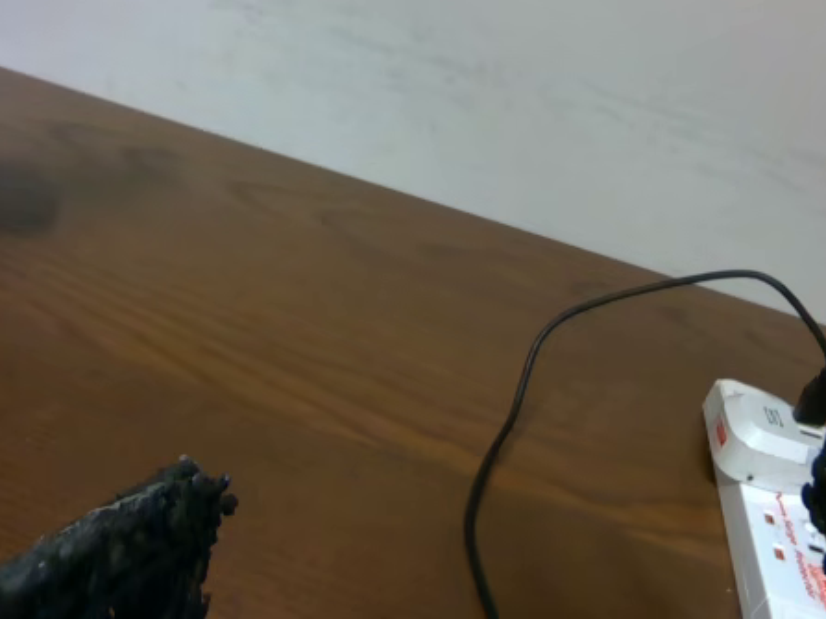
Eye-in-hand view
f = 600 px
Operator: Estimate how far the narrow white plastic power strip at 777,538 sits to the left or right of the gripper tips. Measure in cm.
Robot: 14.2 centimetres right
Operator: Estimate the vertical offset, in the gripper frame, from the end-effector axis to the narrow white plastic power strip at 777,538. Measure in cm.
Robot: 17.1 centimetres down
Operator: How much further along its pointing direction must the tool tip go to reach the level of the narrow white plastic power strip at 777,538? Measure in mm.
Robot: 149 millimetres
